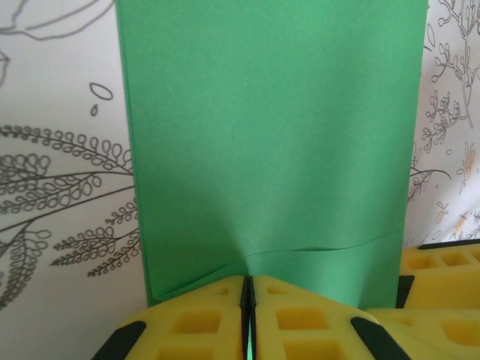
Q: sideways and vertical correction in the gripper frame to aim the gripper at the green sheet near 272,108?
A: right 0.7 cm, up 5.4 cm
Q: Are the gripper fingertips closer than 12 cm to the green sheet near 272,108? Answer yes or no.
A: yes
